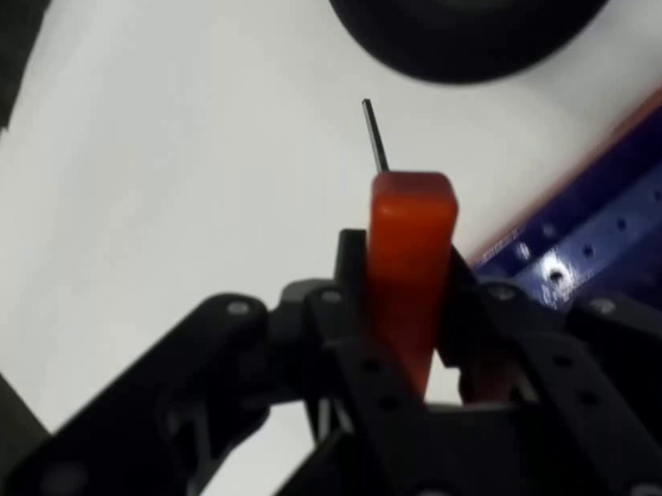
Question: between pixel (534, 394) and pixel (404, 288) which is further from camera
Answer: pixel (404, 288)

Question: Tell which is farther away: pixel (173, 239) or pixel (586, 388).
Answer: pixel (173, 239)

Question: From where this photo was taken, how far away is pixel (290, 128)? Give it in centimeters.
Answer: 47.7

